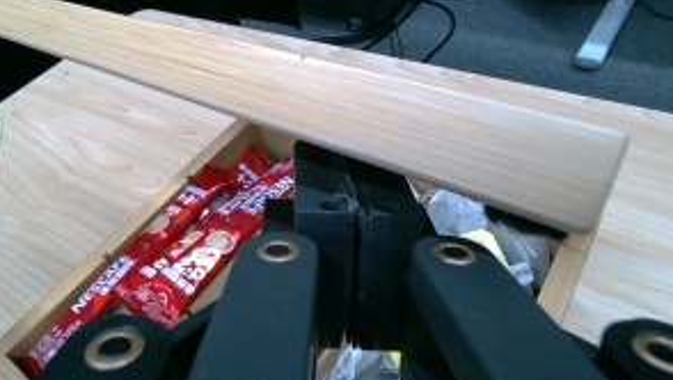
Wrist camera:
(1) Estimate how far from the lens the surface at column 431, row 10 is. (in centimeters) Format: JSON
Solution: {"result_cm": 179.1}
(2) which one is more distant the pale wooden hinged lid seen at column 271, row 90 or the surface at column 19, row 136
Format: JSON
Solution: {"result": "surface at column 19, row 136"}
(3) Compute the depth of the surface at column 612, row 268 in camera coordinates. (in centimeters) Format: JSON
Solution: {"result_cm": 31.9}
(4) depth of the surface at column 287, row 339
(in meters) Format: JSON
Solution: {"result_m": 0.056}
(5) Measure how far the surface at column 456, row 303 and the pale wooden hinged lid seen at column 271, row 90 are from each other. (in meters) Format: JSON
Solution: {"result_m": 0.047}
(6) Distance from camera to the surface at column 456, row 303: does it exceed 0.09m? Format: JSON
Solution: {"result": false}
